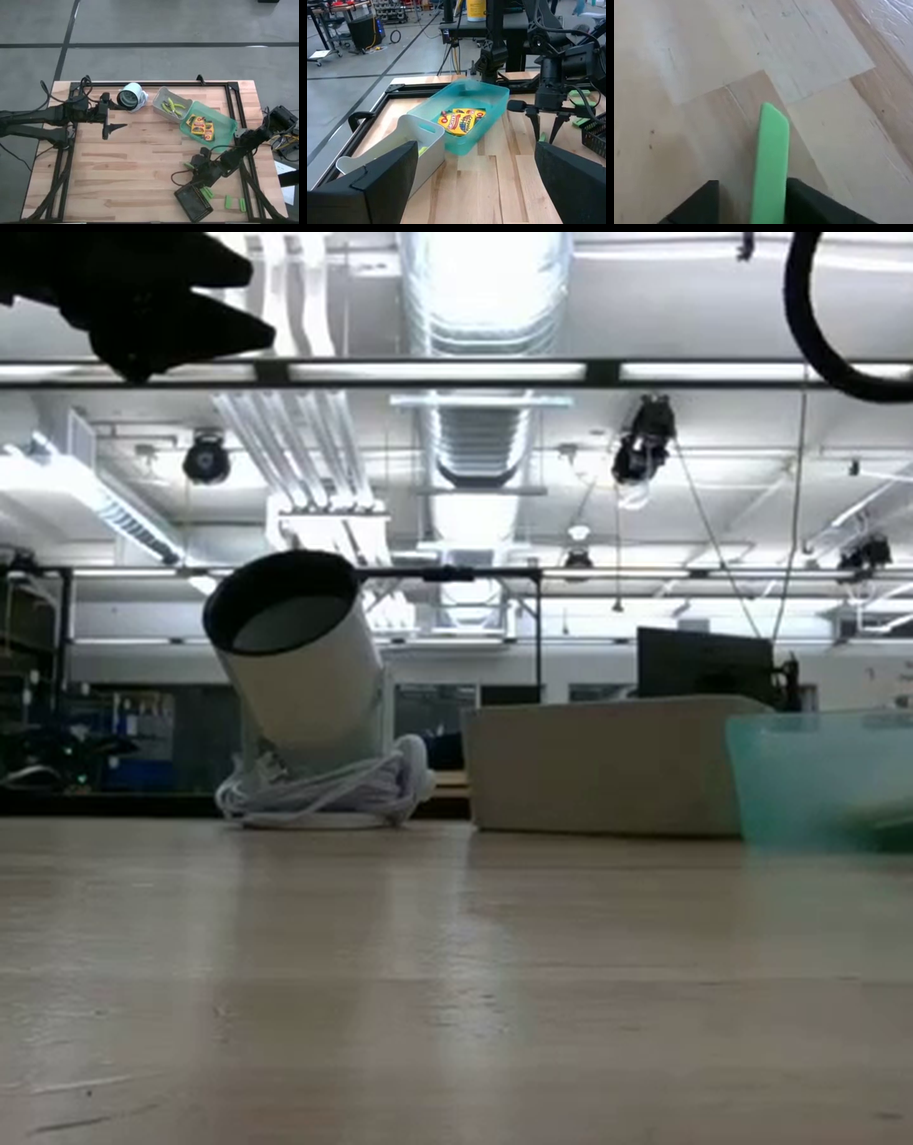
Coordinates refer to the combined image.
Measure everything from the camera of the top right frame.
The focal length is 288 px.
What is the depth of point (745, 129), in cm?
12.1
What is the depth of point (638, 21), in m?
0.14
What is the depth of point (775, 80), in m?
0.13
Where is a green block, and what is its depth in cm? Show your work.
Pixel: (769, 199)
Endpoints: (753, 189), (785, 191)
Apparent size = sqrt((785 - 753)**2 + (191 - 189)**2) = 32 px
Actual size ~ 1.1 cm
Distance = focal length * actual size / apparent size = 288 * 1.1 / 32 = 9.9 cm
